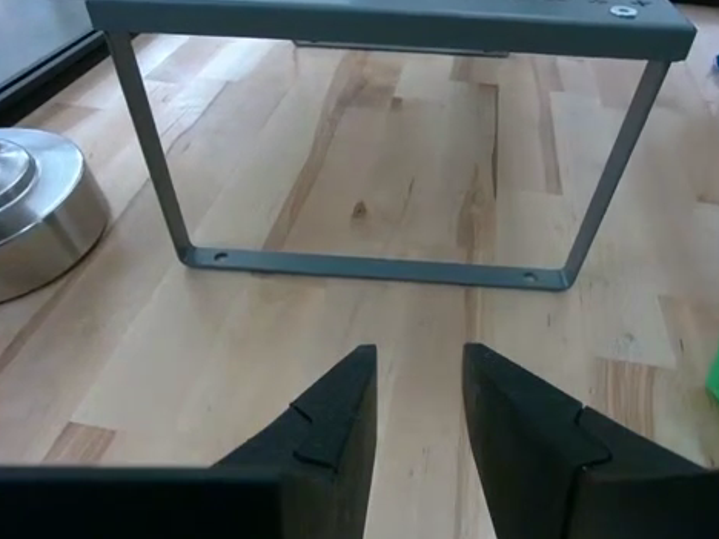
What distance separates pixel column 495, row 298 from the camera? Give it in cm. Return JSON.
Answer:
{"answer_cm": 26.1}
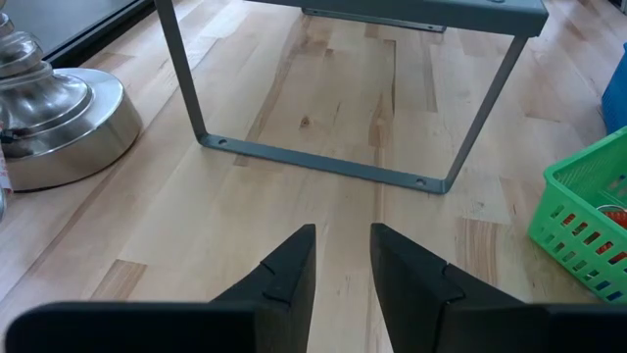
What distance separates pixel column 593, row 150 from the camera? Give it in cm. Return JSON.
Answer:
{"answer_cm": 20.0}
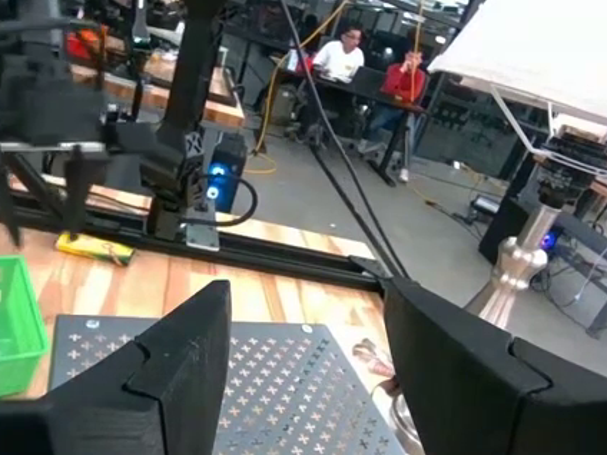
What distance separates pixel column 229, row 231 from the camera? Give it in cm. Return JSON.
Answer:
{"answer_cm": 80.3}
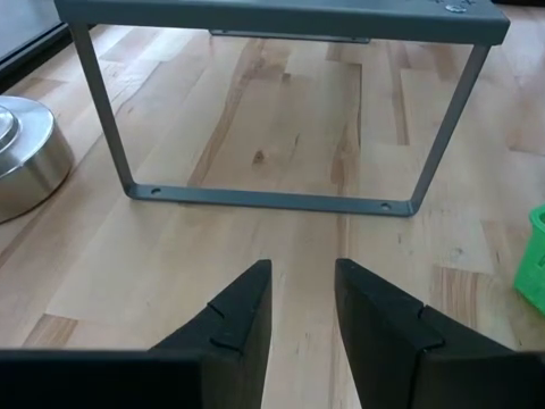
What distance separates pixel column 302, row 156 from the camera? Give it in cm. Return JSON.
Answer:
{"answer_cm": 31.3}
